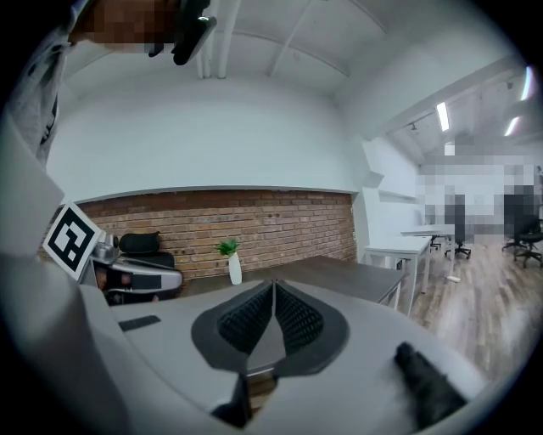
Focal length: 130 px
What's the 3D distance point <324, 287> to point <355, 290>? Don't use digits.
Sixteen centimetres

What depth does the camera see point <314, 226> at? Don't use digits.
One hundred thirty centimetres

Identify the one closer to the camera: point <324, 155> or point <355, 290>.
Point <355, 290>

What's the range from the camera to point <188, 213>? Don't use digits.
Ninety-one centimetres

